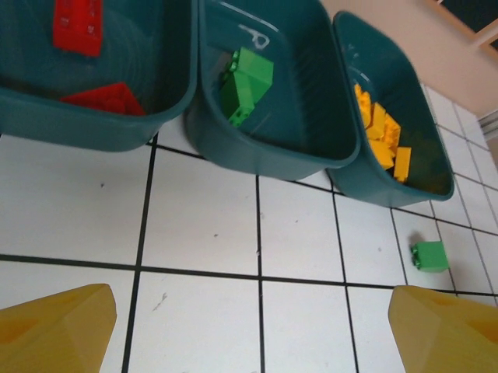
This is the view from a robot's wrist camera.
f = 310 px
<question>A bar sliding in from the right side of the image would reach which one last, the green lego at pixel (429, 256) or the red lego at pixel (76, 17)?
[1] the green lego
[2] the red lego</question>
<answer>2</answer>
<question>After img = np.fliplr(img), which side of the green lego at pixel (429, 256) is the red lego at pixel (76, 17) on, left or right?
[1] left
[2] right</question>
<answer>2</answer>
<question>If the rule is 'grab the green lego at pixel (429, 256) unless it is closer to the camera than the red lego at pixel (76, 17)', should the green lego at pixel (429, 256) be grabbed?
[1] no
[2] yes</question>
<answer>2</answer>
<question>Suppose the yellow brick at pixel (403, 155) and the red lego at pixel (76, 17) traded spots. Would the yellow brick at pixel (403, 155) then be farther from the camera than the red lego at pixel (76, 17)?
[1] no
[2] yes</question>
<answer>1</answer>
